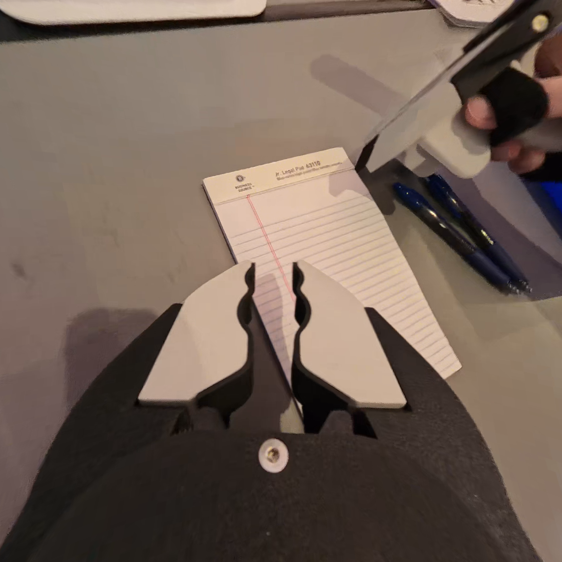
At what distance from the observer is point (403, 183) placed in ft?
0.768

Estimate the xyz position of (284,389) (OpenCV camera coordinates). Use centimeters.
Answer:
(0.2, 6.9, 16.2)

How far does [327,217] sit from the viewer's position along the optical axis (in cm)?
20.4

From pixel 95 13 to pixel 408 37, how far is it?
32.4 cm

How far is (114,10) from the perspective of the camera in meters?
0.202

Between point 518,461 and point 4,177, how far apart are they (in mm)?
401

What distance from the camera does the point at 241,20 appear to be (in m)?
0.241

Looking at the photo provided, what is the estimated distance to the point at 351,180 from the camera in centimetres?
22.0

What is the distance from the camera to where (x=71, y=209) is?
6.22 inches

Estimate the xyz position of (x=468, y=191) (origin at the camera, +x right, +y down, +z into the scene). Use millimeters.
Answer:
(185, -89, 253)

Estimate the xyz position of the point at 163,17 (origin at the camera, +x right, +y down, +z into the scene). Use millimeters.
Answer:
(-101, -226, 212)

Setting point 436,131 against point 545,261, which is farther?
point 545,261

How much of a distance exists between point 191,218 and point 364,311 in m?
0.137

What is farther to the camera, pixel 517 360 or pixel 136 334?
pixel 517 360

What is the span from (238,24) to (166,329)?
12.04 inches

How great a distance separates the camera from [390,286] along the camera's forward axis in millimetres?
202

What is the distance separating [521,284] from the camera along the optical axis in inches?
8.87

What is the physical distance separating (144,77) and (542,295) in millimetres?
397

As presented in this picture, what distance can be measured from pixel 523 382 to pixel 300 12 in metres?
0.411

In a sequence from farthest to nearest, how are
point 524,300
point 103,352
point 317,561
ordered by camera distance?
1. point 524,300
2. point 103,352
3. point 317,561

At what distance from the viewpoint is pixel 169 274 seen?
0.535 ft

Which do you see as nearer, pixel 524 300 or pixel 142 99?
pixel 142 99

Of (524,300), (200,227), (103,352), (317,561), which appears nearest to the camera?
(317,561)
